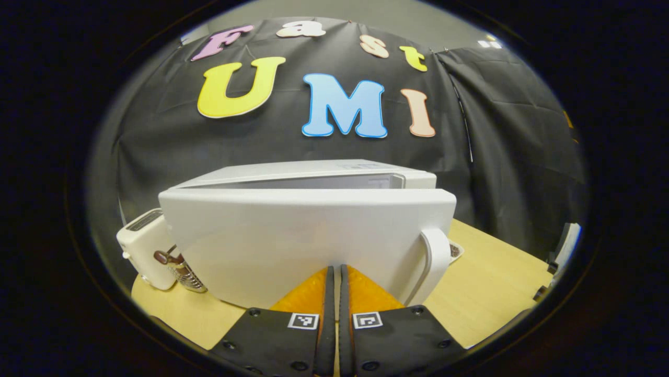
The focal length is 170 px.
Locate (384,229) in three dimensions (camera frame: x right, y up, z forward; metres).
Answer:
(0.043, -0.037, 0.139)

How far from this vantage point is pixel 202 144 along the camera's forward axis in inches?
16.46

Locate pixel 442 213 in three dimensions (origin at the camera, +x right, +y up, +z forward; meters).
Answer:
(0.106, -0.024, 0.140)

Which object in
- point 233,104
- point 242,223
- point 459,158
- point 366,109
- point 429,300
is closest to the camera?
point 242,223

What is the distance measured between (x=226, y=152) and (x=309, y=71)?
1.555ft

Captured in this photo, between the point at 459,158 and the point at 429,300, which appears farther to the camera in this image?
the point at 459,158

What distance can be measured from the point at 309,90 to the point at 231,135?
0.338 m

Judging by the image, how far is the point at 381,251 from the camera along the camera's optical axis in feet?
0.474

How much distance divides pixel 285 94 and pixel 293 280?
2.048 ft

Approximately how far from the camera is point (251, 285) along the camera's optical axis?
0.478ft

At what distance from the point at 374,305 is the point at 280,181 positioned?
17.5 cm

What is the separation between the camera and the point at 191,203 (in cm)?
11.8

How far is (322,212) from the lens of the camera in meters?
0.131

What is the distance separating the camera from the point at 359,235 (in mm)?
139

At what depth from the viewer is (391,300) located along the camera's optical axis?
0.269 feet

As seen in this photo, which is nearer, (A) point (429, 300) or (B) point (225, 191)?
(B) point (225, 191)

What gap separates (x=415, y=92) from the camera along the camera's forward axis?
26.80 inches
